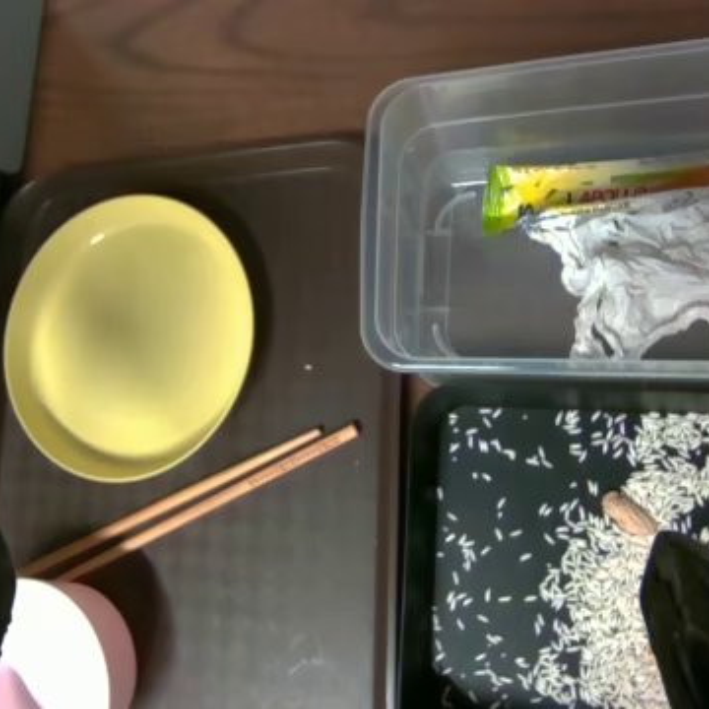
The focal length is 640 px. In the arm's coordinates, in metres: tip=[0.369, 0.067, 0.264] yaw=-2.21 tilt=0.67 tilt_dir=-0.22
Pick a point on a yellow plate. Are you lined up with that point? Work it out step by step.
Yellow plate: pixel (130, 327)
Spot straight below the gripper: (476, 499)
Offset right in the image ~ -0.218 m
Offset up in the image ~ 0.107 m
Image right, in the arm's axes = (cos(yaw), sin(yaw)) = (cos(-2.21), sin(-2.21)) = (-0.597, -0.803)
Image up, in the arm's axes = (-sin(yaw), cos(yaw)) = (0.803, -0.597)
Move = offset right * image right + offset up * image up = -0.218 * (-0.597, -0.803) + 0.107 * (0.803, -0.597) = (0.216, 0.111) m
Target = tip + move = (0.369, 0.067) + (0.216, 0.111) = (0.585, 0.178) m
Distance to move = sqrt(0.216**2 + 0.111**2) = 0.243 m
Lined up (within 0.02 m)? 0.243 >= 0.02, so no
